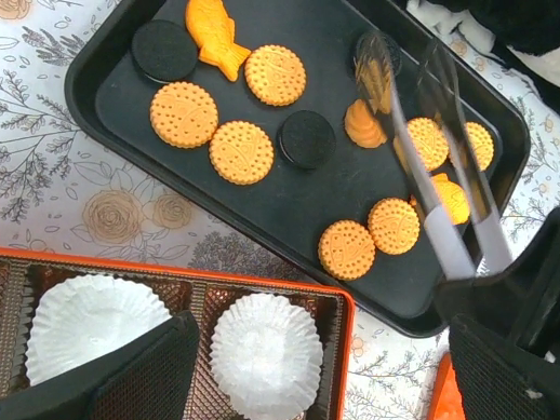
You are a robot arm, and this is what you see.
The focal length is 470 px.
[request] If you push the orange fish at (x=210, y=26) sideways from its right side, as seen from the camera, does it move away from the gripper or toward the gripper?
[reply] Away from the gripper.
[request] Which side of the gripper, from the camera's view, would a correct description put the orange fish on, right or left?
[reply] Left.
